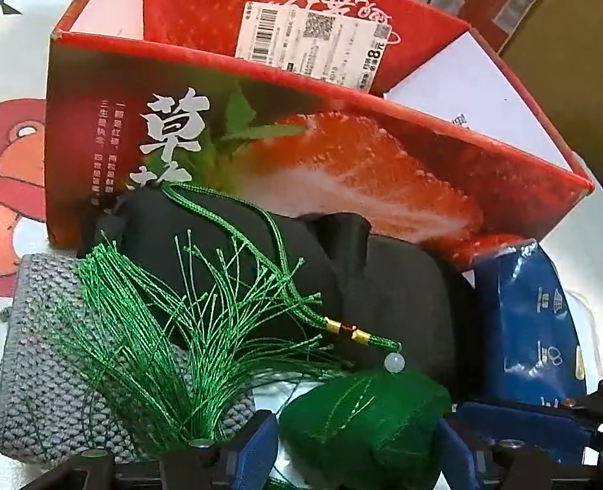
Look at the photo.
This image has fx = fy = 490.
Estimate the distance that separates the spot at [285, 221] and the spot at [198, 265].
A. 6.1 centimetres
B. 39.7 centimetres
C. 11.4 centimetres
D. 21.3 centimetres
A

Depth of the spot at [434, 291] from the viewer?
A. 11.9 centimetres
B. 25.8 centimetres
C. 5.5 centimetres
B

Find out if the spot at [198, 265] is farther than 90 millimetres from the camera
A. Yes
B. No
A

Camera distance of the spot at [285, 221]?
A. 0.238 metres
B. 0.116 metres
A

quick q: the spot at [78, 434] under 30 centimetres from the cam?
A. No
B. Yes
B

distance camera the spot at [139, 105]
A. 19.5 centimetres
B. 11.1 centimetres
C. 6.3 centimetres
A

